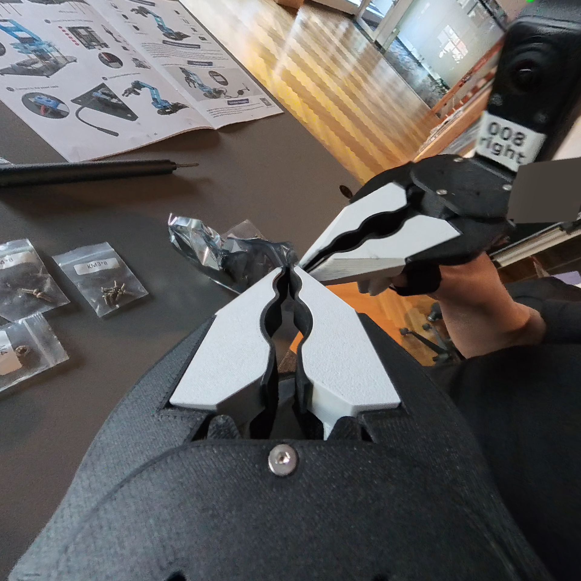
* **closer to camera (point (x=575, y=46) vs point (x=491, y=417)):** point (x=575, y=46)
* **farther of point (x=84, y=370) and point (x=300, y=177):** point (x=300, y=177)
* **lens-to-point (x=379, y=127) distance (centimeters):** 426
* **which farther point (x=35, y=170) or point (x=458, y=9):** point (x=458, y=9)
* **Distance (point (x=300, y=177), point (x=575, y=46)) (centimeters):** 36
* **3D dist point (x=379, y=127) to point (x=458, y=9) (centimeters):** 353
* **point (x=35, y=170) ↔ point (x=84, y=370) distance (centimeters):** 17
